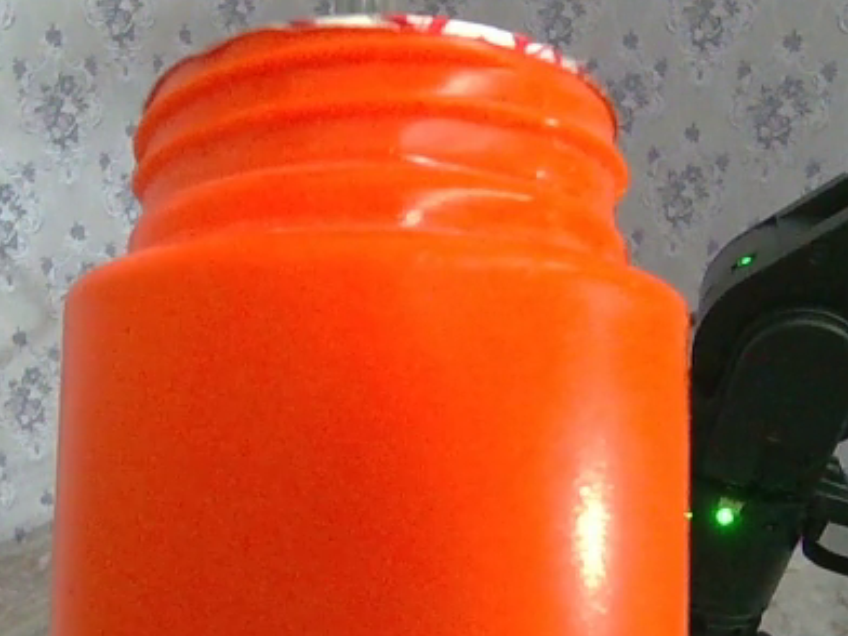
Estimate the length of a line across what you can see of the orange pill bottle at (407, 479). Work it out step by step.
True size ≈ 4.6 cm
Edges: (60, 476), (687, 483)
Size in pixels = √((687 − 60)² + (483 − 476)²) = 627 px
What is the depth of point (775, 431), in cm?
24.7
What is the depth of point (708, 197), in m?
0.65
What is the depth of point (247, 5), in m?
0.69
